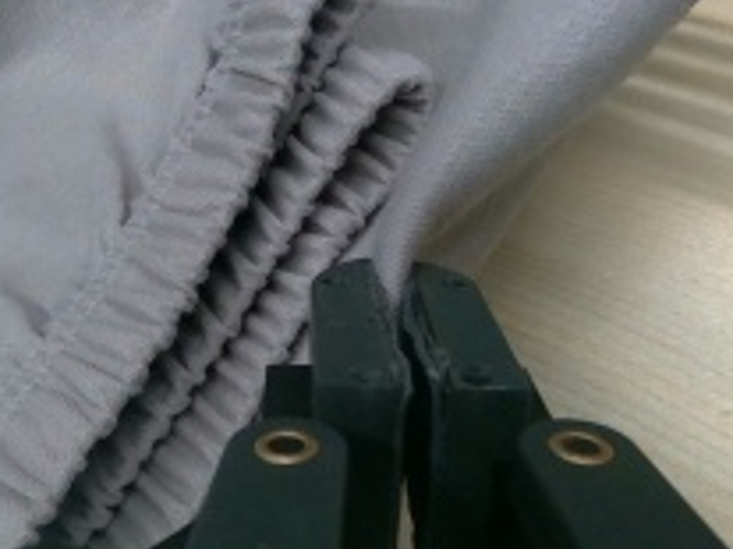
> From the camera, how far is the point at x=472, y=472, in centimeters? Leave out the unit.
7.6
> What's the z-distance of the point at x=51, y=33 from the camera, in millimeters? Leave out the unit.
179
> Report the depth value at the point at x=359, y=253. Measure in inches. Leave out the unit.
5.0
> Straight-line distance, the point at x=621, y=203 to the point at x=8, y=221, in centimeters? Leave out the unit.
12.9
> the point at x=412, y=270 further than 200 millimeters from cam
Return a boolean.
False
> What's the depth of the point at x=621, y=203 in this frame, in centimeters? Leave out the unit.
15.8
